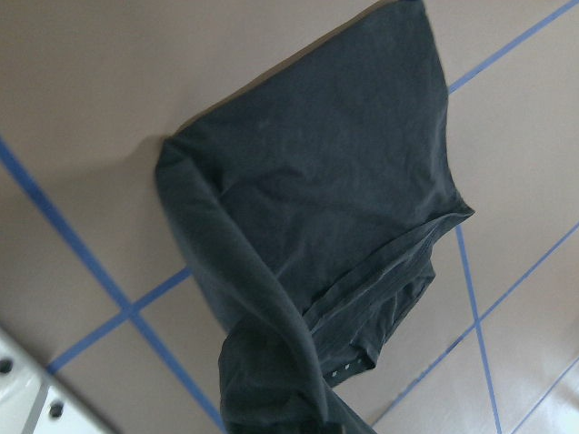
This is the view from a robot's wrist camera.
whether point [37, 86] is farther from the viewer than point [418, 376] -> No.
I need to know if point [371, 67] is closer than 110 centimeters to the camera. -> Yes.
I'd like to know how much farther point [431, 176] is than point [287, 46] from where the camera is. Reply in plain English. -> Measured from the camera, point [431, 176] sits behind point [287, 46] by 14.5 centimeters.
